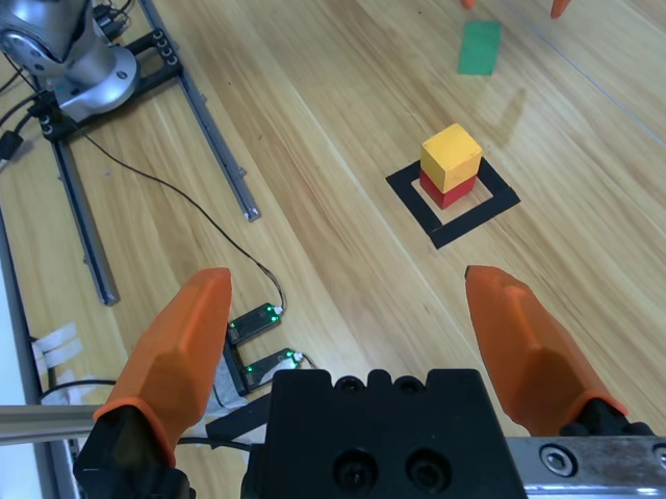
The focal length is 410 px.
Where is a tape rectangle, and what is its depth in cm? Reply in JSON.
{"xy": [453, 235], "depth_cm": 42.3}
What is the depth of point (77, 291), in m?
0.477
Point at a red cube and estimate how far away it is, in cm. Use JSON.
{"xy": [456, 194], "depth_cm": 41.8}
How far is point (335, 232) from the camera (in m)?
0.447
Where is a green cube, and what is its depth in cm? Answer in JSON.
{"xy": [480, 48], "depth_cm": 44.8}
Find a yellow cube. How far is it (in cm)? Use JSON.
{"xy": [451, 154], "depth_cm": 36.5}
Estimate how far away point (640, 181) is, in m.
0.408
